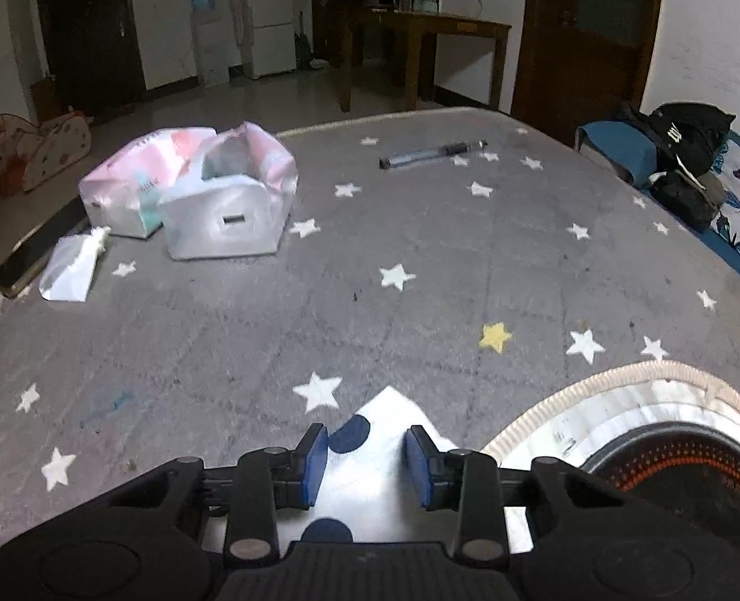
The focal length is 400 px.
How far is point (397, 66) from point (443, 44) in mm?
832

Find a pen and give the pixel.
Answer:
(430, 154)

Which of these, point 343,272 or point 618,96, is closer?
point 343,272

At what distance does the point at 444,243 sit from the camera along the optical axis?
29.0 centimetres

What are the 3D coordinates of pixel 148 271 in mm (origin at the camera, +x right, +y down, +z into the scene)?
(-168, -26, 269)

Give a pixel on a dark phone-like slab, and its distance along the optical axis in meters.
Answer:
(31, 257), 0.283 meters

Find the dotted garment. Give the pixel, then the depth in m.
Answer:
(383, 449), 0.151 m

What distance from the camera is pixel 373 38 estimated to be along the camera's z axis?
363.0 cm

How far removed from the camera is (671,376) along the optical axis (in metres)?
0.20

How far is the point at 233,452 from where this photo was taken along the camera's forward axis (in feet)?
0.56

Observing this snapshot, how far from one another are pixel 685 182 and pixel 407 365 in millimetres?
1367

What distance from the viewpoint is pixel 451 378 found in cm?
20.3

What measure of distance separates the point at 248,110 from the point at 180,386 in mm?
3297

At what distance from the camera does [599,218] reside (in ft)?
1.10

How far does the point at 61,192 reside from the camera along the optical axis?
6.882ft

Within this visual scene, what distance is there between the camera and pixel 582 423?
0.599ft

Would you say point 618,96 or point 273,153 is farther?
point 618,96

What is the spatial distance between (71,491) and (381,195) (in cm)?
31.8

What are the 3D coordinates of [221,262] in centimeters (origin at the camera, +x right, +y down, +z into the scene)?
(-10.7, -2.9, 27.3)

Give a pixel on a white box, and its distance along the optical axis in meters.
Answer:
[223, 225], 0.259 meters

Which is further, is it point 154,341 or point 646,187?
point 646,187
